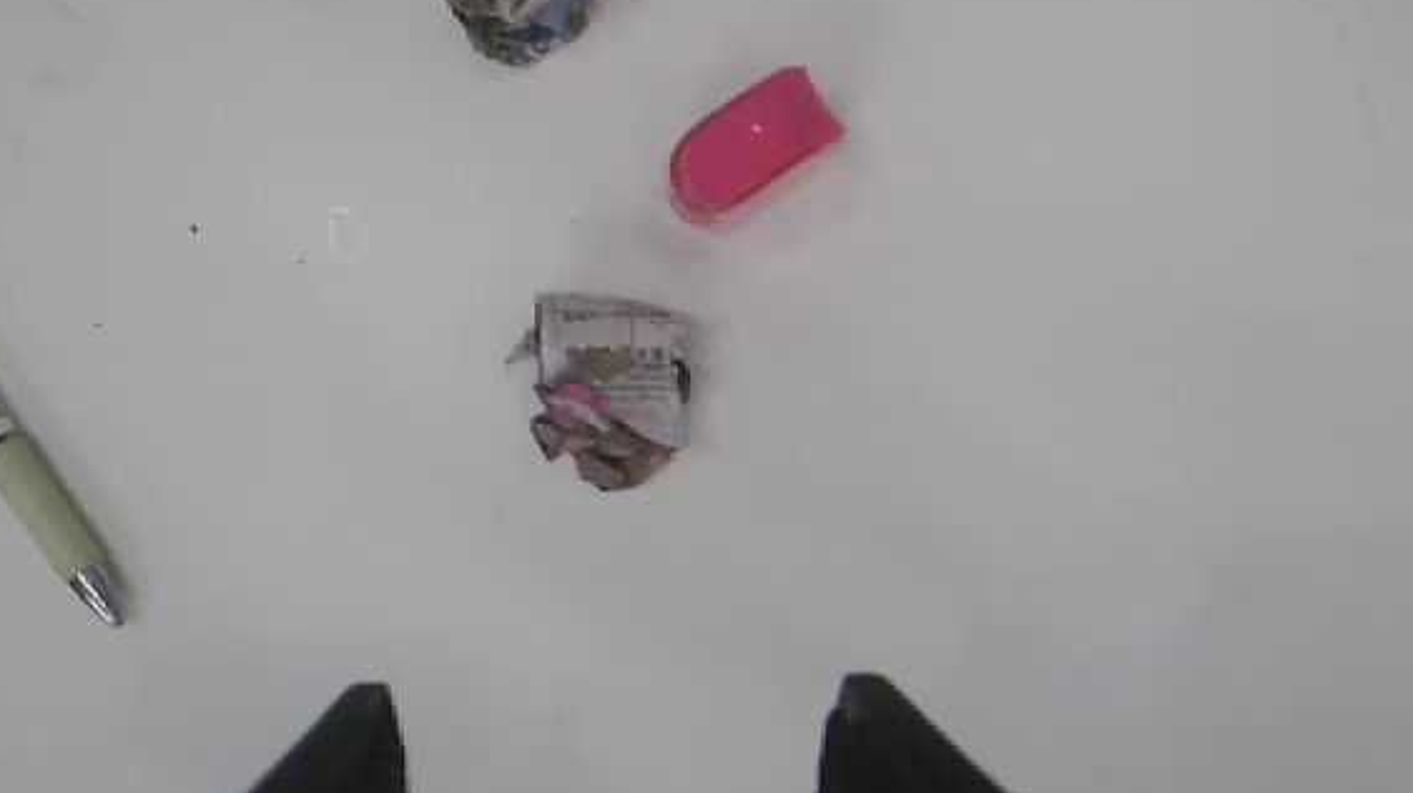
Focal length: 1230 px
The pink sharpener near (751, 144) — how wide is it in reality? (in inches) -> Close to 0.8 inches.
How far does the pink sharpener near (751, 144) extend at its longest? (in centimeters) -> It comes to about 3.9 centimeters.
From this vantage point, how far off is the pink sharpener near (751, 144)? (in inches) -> Its depth is about 10.1 inches.
